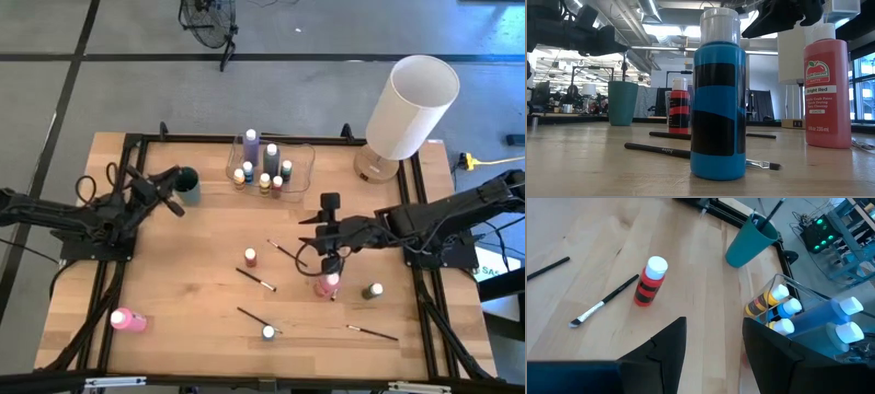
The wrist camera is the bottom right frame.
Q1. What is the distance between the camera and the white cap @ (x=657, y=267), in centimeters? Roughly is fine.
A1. I'd say 24cm.

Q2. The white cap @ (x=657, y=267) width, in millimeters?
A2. I'd put it at 25mm.

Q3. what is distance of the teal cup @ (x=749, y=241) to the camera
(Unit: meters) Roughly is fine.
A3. Depth: 0.41m.

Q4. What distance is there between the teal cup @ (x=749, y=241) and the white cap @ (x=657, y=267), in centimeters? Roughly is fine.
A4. Just about 26cm.

